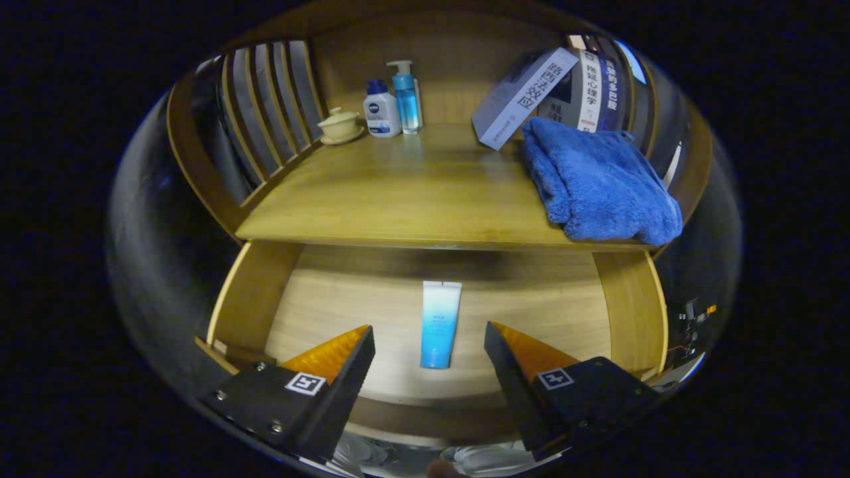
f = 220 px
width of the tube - 4 cm
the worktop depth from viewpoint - 22 cm
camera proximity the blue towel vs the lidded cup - the blue towel
